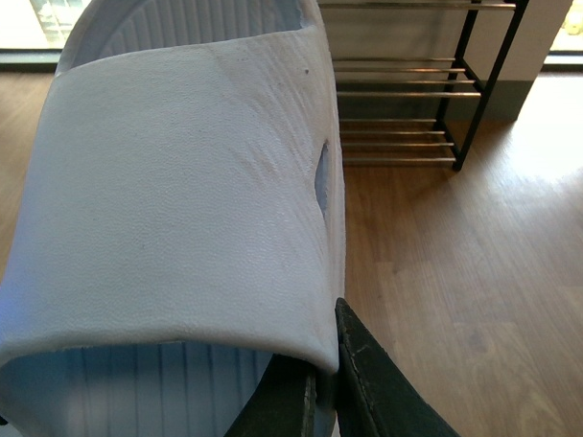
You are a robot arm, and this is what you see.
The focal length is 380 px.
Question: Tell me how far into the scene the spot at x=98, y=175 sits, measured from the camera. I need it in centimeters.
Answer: 7.5 centimeters

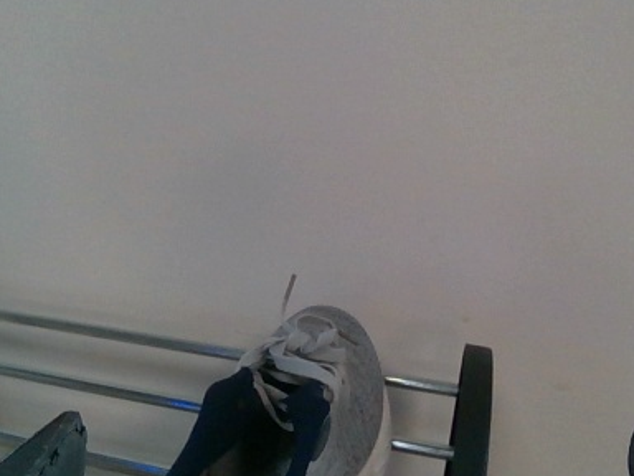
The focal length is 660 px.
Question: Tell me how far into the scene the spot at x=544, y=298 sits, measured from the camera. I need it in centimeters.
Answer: 47.3 centimeters

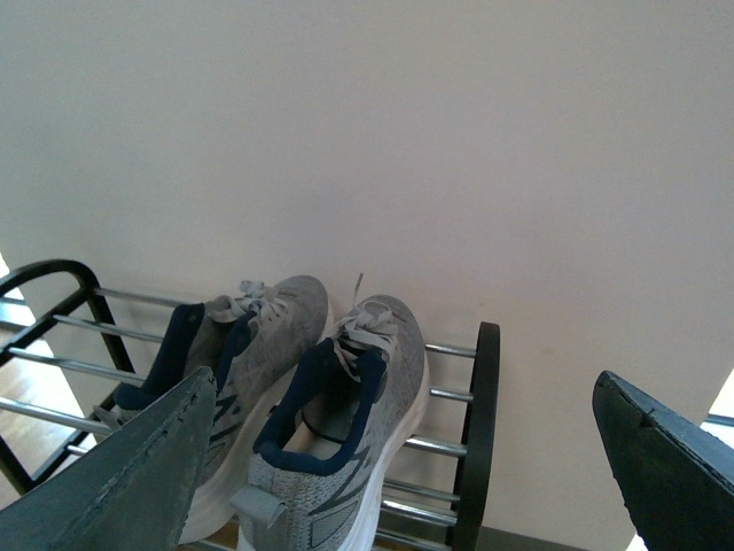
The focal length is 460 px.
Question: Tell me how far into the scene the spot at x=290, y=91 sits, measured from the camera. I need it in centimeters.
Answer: 42.3 centimeters

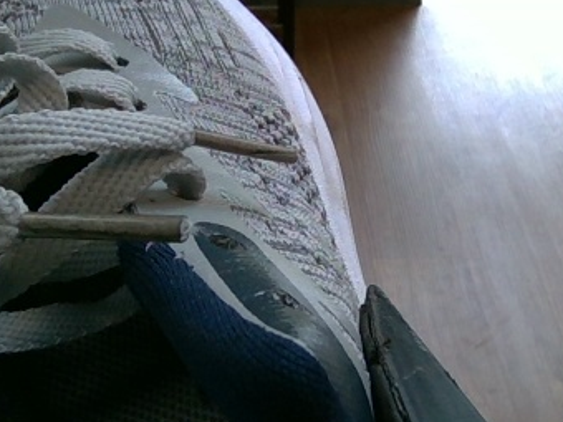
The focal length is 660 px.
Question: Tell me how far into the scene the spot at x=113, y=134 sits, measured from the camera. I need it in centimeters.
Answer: 8.4 centimeters

